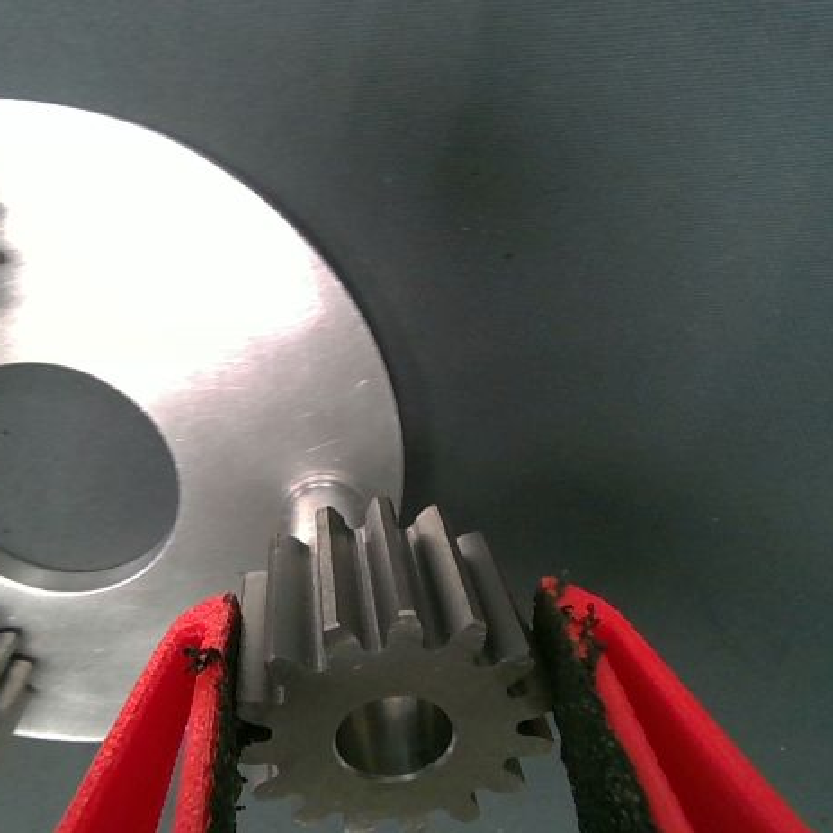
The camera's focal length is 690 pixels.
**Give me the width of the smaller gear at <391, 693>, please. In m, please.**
0.035 m.

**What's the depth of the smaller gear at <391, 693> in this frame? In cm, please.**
8.3 cm.

